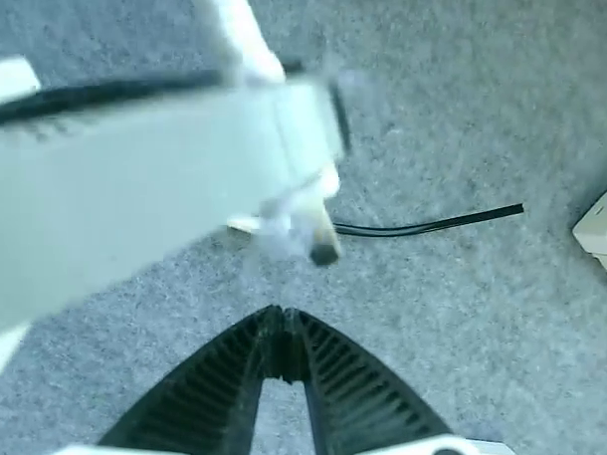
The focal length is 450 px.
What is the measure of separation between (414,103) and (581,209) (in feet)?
0.42

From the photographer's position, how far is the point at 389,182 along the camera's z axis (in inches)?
10.40

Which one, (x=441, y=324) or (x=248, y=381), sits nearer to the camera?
(x=248, y=381)

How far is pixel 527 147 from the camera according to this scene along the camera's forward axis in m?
0.28

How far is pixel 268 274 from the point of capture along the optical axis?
0.822 feet

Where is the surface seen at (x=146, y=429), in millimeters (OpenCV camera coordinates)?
(-28, 36, 82)

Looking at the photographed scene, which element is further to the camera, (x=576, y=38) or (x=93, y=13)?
(x=576, y=38)

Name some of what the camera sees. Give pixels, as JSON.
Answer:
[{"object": "black cord", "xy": [425, 226]}]

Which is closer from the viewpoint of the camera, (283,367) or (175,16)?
(283,367)

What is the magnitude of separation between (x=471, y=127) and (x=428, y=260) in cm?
8.6

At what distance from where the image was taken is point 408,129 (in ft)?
0.88

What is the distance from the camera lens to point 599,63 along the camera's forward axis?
11.41 inches

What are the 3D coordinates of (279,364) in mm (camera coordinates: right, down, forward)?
(-6, 34, 112)

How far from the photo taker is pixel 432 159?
26.9 centimetres

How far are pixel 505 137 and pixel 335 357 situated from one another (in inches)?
9.11

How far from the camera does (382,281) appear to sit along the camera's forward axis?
0.26 metres

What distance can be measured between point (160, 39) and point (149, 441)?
22.3 cm

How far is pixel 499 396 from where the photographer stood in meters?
0.27
